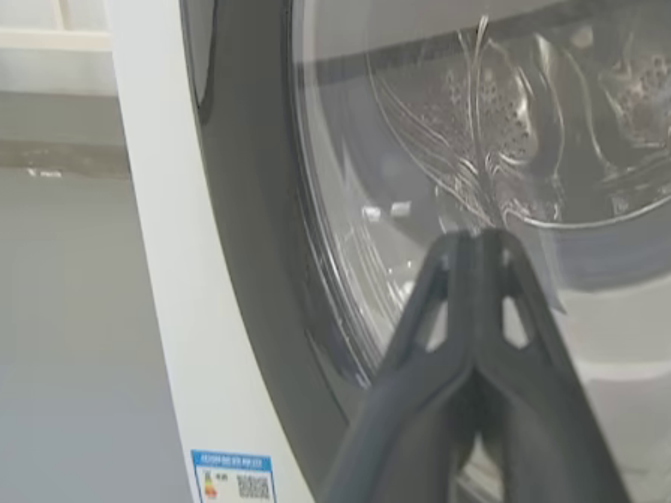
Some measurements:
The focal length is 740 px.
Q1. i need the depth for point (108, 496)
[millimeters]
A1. Roughly 797 millimeters from the viewpoint.

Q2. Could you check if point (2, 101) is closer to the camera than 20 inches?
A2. No.

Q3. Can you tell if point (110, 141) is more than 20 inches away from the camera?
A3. Yes.

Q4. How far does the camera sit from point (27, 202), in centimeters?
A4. Maybe 129.0 centimeters.

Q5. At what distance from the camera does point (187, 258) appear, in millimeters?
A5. 555 millimeters.

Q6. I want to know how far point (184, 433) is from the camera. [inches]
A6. Looks like 25.4 inches.

